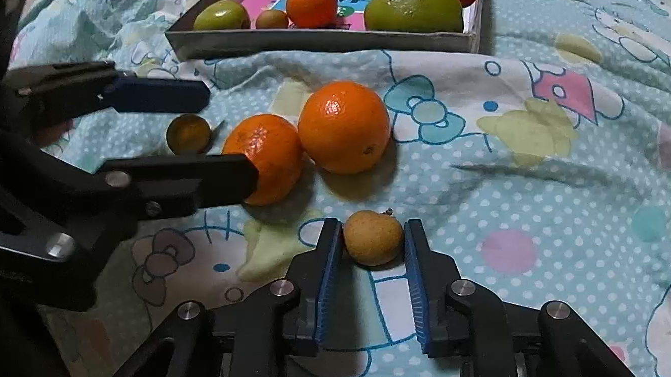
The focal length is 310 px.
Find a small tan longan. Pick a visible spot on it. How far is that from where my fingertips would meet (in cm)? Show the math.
Where the fingertips would meet: at (378, 234), depth ≈ 12.9 cm
Small tan longan: at (373, 237), depth ≈ 11.1 cm
Ahead = object depth - fingertip depth = 11.1 - 12.9 = -1.8 cm
Right of the fingertips ≈ -0.2 cm
Down from the fingertips ≈ -0.4 cm
Straight-line distance = sqrt(ahead^2 + right^2 + down^2) = sqrt((-1.8)^2 + (-0.2)^2 + (-0.4)^2) = 1.9 cm
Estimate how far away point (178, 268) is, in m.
0.111
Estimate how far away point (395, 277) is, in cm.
10.9
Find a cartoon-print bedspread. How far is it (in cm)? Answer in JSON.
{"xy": [558, 187], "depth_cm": 11.5}
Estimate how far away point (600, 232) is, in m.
0.103
